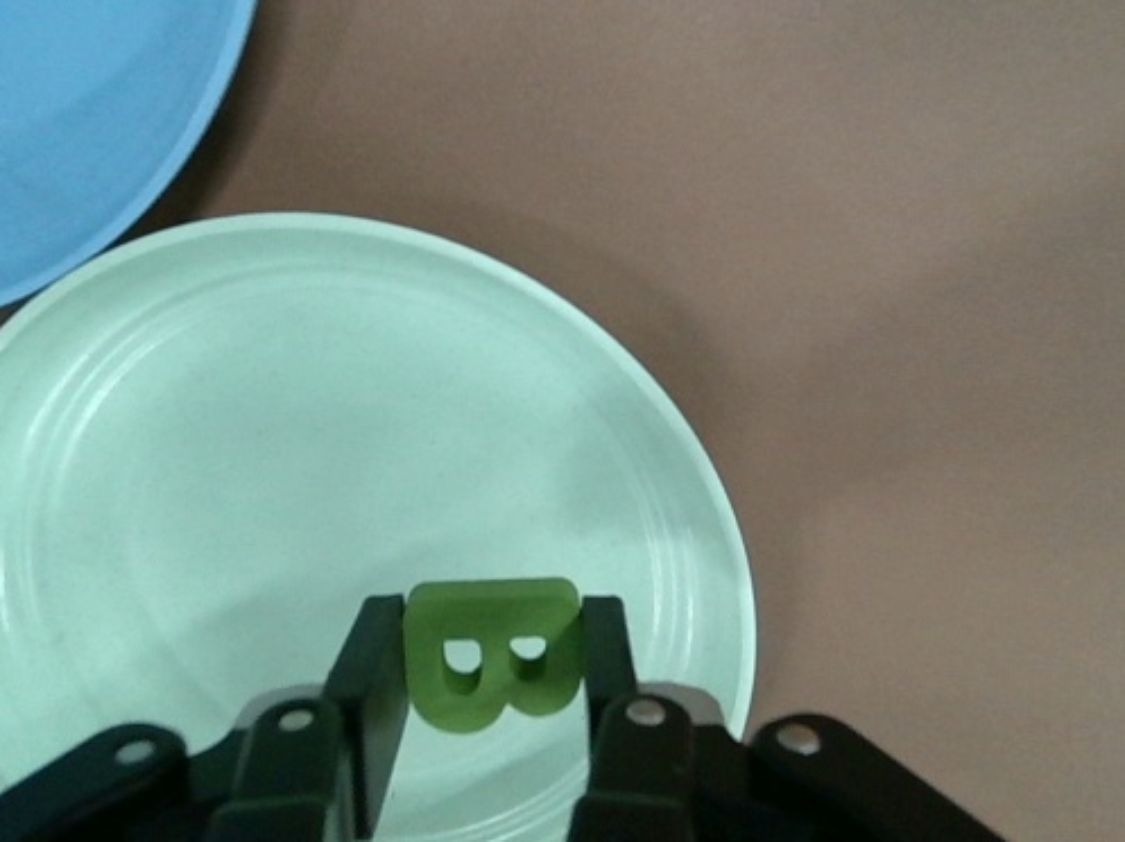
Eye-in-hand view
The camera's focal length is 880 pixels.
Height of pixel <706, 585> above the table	19 millimetres.
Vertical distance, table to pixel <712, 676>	22 millimetres.
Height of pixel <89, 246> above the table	28 millimetres.
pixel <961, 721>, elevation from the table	0 millimetres.
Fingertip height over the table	58 millimetres.
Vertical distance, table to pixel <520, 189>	0 millimetres.
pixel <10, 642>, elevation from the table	17 millimetres.
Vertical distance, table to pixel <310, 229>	28 millimetres.
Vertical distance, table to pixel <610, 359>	27 millimetres.
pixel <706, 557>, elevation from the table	20 millimetres.
